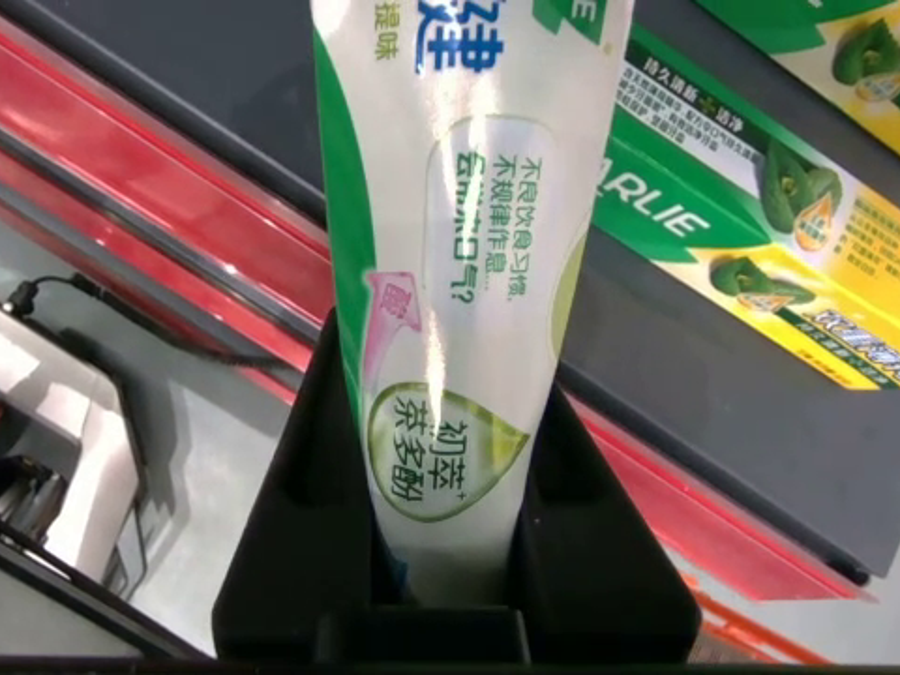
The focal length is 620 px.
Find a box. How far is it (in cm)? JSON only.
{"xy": [728, 203], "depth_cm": 17.6}
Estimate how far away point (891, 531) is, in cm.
24.1
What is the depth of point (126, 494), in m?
0.83
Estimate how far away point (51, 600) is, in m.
0.30
